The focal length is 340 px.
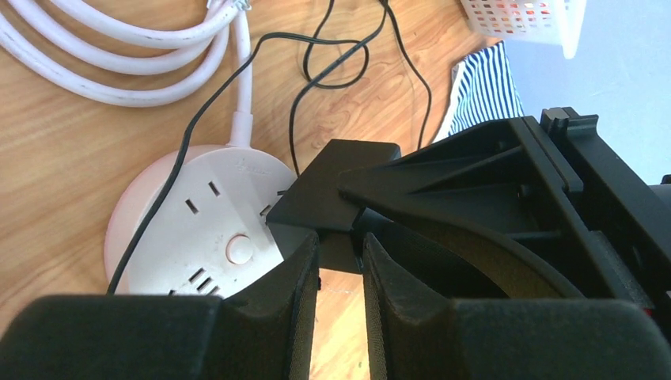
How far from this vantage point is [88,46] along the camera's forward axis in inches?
5.15

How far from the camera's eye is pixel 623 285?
0.256 feet

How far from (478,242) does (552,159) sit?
0.040m

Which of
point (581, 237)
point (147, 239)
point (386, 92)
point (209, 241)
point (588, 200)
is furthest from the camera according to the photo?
point (386, 92)

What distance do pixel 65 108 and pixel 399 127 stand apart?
0.816ft

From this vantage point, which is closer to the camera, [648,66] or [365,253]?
[365,253]

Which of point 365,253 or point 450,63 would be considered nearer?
point 365,253

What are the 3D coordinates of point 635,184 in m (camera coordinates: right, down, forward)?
(0.088, -0.003, 0.101)

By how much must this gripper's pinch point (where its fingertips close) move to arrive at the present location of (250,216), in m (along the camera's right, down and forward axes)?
(-0.044, -0.007, 0.020)

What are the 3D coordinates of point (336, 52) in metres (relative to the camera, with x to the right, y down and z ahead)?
(-0.004, -0.101, 0.244)

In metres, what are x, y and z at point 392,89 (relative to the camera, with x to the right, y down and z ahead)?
(0.045, -0.092, 0.302)

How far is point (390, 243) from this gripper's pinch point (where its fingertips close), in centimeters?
2.5

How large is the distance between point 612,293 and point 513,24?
0.370 m

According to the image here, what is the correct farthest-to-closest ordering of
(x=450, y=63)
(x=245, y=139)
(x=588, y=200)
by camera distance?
1. (x=450, y=63)
2. (x=245, y=139)
3. (x=588, y=200)

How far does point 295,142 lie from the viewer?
225 mm

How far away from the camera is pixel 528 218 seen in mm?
113

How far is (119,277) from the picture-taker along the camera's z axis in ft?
0.425

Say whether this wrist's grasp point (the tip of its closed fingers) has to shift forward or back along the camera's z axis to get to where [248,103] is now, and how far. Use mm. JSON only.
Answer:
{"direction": "forward", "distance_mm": 35}

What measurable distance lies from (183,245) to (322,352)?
0.571 ft

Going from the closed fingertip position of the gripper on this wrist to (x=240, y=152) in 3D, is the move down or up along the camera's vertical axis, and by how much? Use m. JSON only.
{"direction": "up", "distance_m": 0.038}

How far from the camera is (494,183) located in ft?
0.424

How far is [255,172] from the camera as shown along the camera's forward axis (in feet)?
0.553

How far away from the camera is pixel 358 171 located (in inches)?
6.28

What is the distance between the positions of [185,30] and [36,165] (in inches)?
3.26

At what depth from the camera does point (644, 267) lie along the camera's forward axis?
0.087 m

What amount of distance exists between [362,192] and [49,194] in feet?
0.407
